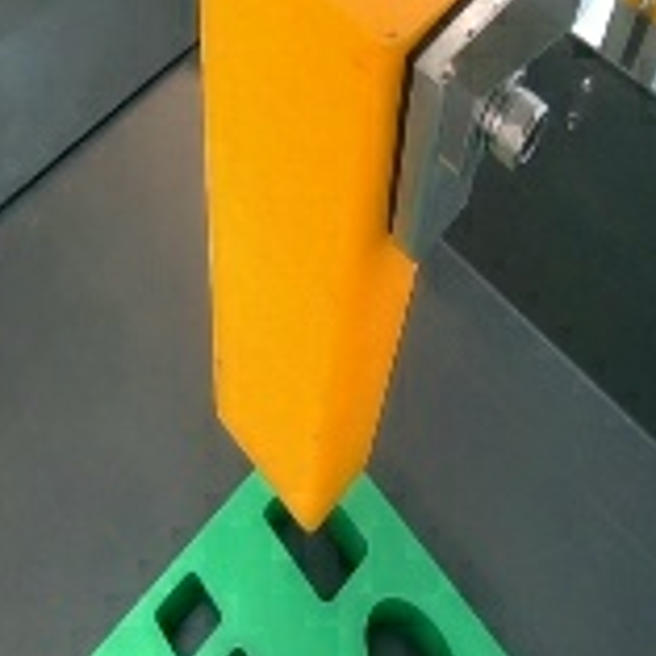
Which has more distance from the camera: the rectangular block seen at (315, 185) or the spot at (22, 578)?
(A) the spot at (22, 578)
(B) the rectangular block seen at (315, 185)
(A)

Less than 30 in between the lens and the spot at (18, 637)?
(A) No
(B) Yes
(B)

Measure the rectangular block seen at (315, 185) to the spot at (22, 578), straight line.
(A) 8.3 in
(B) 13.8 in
(B)

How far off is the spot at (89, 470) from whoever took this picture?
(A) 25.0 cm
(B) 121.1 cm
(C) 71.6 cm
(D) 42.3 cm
(D)

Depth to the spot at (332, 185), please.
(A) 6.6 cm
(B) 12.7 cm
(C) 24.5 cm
(B)

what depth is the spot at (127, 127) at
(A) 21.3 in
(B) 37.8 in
(A)

